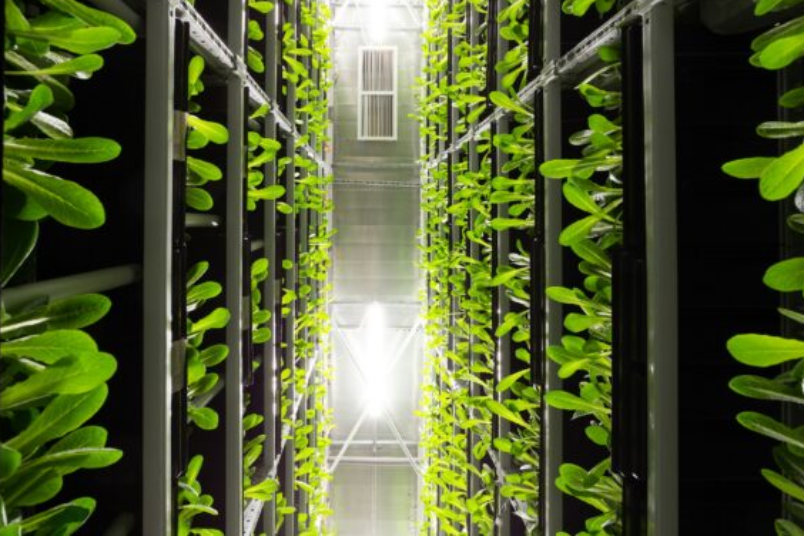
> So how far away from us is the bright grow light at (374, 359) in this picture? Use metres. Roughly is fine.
approx. 4.62m
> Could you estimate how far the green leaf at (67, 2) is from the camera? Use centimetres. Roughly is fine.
approx. 100cm
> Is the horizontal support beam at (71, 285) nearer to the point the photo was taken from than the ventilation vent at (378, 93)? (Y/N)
Y
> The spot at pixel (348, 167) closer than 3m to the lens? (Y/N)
N
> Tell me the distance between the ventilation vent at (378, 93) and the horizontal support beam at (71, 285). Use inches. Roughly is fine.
approx. 144in
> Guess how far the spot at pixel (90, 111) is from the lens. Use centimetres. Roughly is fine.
approx. 124cm
